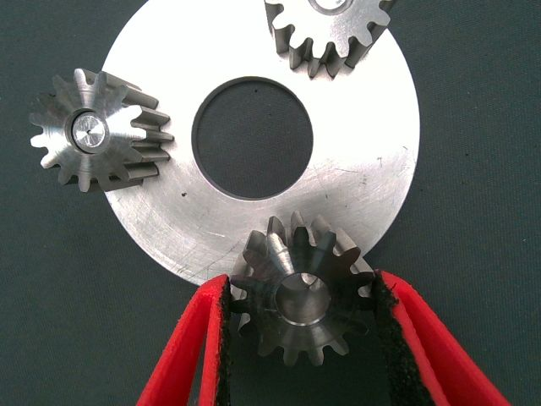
The distance from the camera to the plate @ x=372, y=160 is 0.13 metres.
The estimated depth of the surface at x=108, y=79 from the camera is 0.11 metres.
From the lens, the surface at x=205, y=153 is about 0.14 metres away.
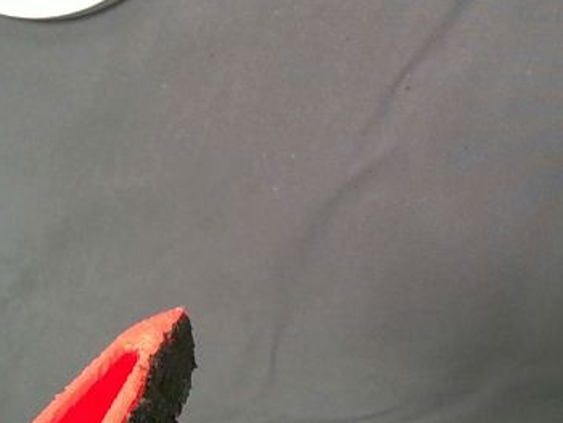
The distance from the camera to the surface at x=372, y=417 is 0.24 metres.
The estimated depth of the surface at x=79, y=388 from the camera is 0.08 metres.
From the lens, the surface at x=253, y=203 is about 0.24 metres away.
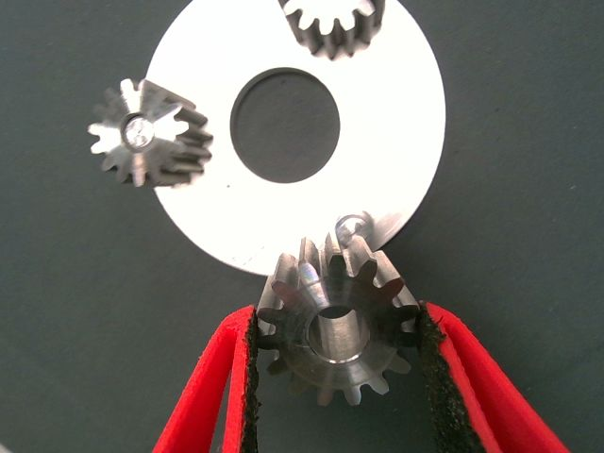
The distance from the camera to the seated gears @ x=146, y=143 is 0.14 metres.
The estimated depth of the surface at x=157, y=15 from the camera is 0.17 metres.
From the lens, the plate @ x=396, y=113 is about 0.15 metres away.
